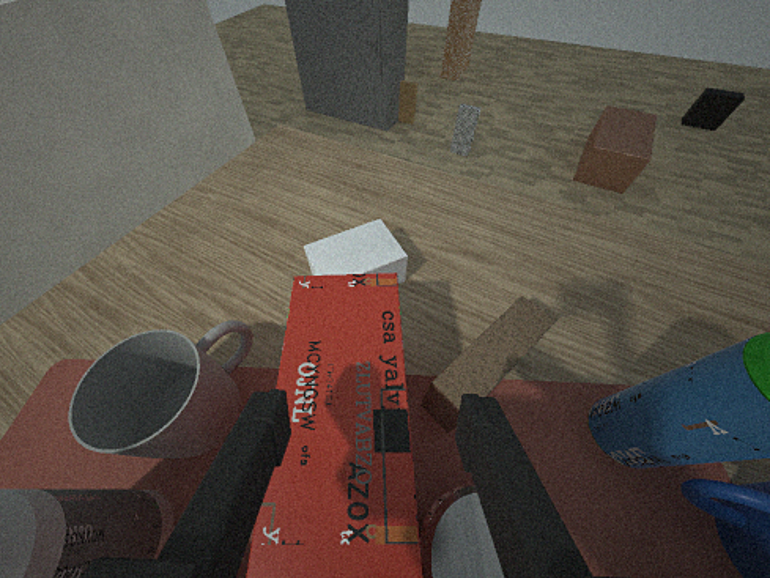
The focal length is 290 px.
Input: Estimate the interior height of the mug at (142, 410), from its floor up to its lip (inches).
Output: 2.9
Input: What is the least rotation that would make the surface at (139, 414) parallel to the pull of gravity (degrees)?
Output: 5
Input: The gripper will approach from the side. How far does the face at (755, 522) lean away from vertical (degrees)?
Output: 3
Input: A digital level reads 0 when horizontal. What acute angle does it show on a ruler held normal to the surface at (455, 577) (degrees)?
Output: 90
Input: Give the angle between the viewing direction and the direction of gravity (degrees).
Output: 35
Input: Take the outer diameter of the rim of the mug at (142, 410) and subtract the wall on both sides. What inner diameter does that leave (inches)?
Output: 3.1
